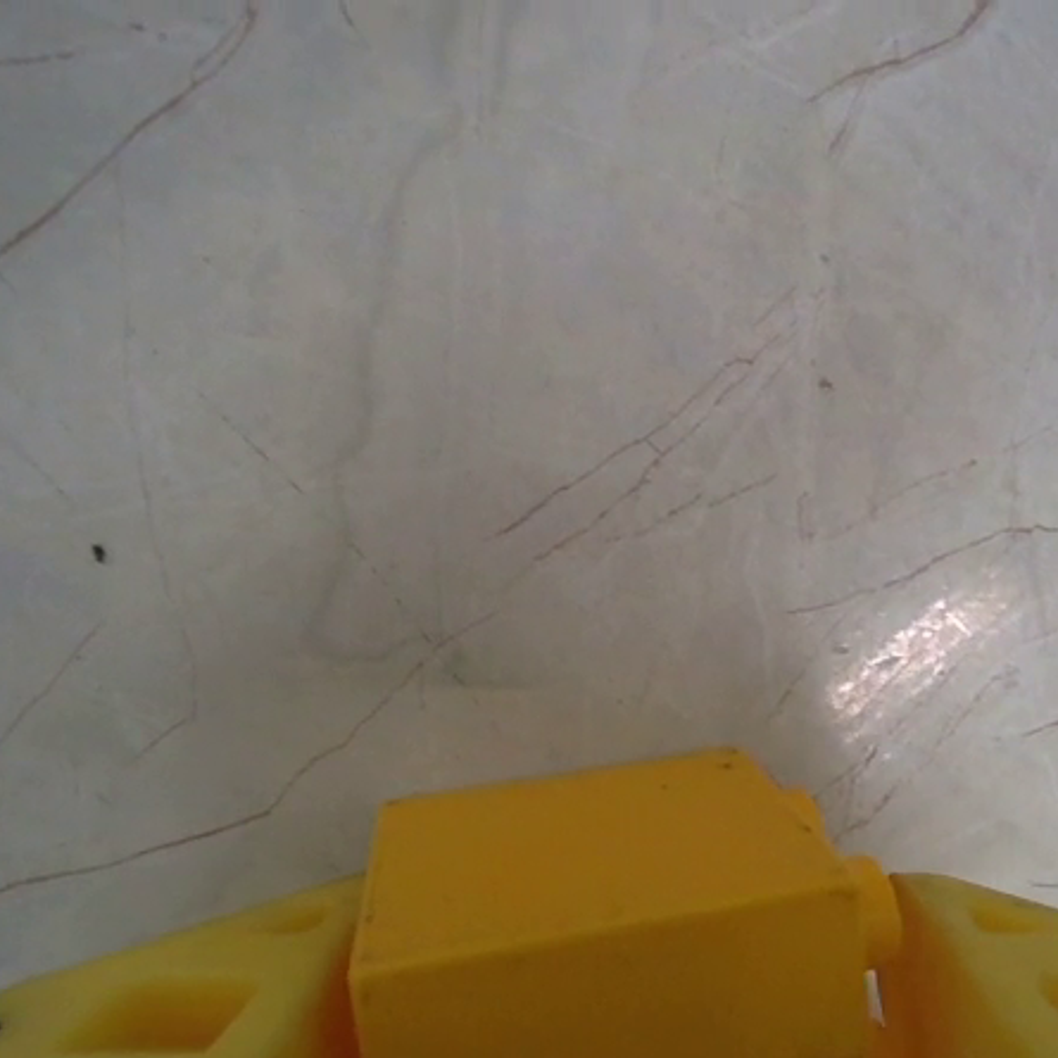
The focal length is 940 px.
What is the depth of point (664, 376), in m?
0.094
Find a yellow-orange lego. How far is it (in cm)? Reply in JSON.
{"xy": [607, 952], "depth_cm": 7.0}
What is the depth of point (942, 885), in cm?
8.4
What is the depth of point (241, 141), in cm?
8.3
